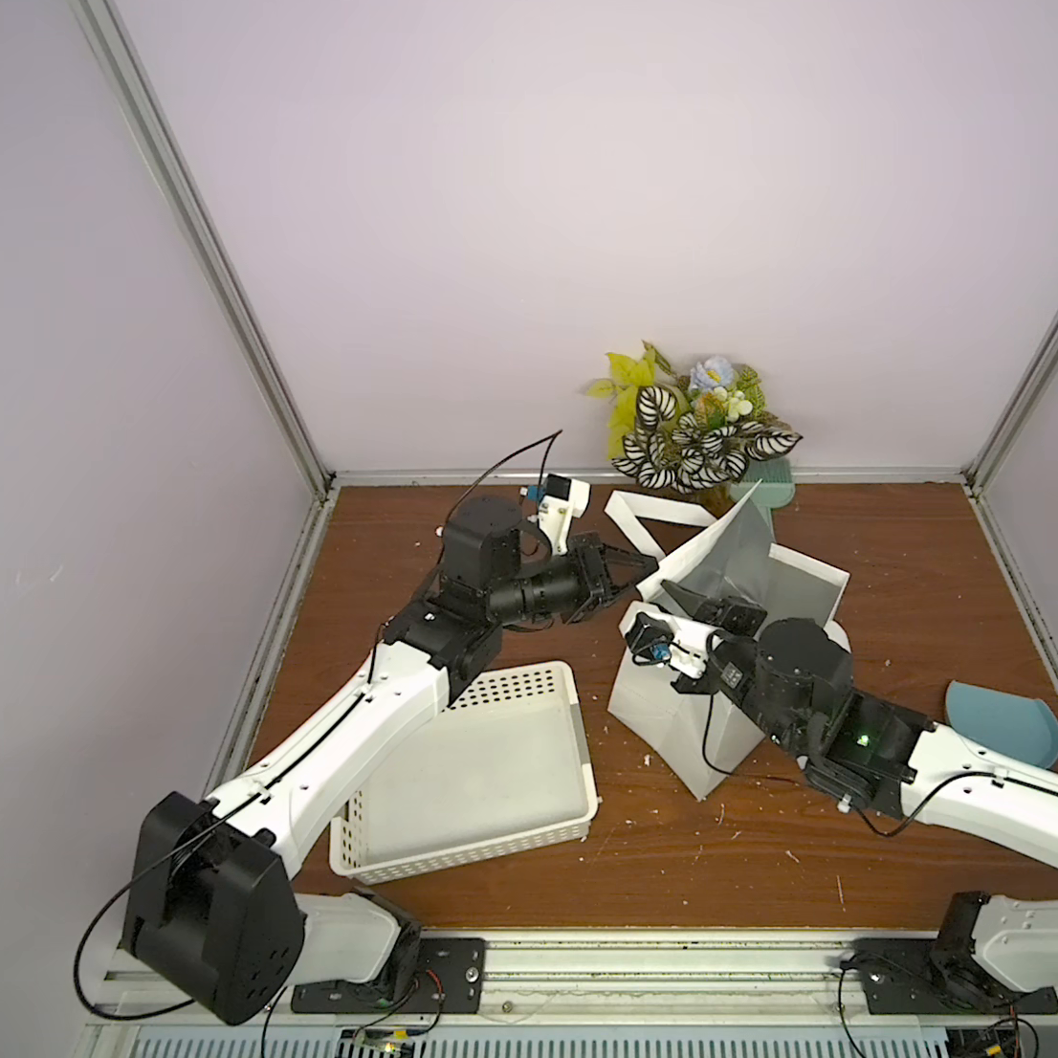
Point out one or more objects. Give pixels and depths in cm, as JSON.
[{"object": "artificial potted plant", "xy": [697, 430], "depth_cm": 94.7}, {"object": "green small scoop", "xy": [774, 488], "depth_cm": 121.2}]
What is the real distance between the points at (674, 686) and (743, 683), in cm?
7.4
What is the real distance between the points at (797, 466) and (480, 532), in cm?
80.9
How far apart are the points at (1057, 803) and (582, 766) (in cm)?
49.3
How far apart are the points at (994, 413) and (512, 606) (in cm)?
93.9
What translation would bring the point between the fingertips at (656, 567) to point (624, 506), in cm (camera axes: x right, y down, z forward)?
-3.3, -6.6, 3.6
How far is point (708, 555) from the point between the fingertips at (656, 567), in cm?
8.7
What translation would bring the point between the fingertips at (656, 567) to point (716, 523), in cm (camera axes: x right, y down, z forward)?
6.9, -4.7, 4.6
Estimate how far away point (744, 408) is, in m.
0.998
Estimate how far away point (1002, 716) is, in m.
0.939
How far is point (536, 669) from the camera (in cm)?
91.2
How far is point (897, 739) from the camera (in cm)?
54.3
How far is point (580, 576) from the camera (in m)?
0.654
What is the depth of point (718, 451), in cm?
94.4
